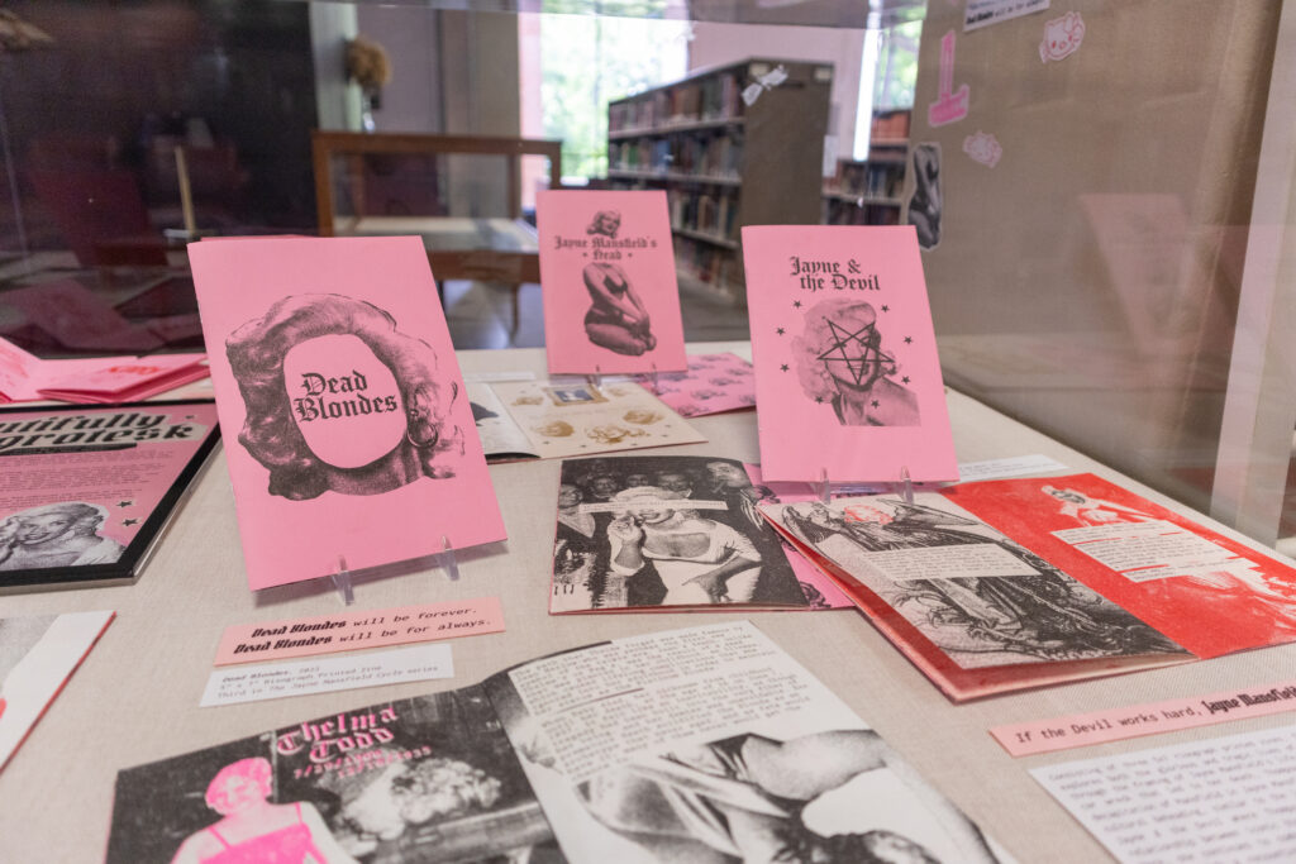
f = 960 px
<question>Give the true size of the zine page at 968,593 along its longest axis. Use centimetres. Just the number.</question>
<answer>22.1</answer>
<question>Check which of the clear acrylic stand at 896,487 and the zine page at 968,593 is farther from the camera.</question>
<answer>clear acrylic stand</answer>
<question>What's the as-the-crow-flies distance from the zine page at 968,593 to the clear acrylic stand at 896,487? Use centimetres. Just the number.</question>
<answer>14.3</answer>
